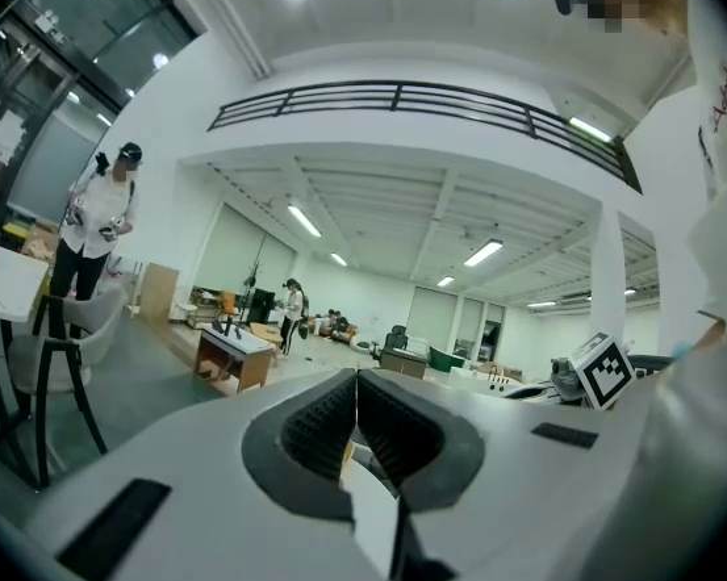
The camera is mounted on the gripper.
> Compute the depth of pixel (301,189) in camera coordinates. Use m. Digits only.
2.56
> Tell me how far into the scene pixel (321,159) sits, measured from the camera. Use m. Digits only.
2.06
> What's the camera's distance to pixel (429,134)? Use m. Digits only.
1.33
> How far do you reckon pixel (321,159) is from pixel (197,145)? Use m. Digits only.
1.96
> Depth reading at pixel (519,289)? Use m. Digits only.
4.82
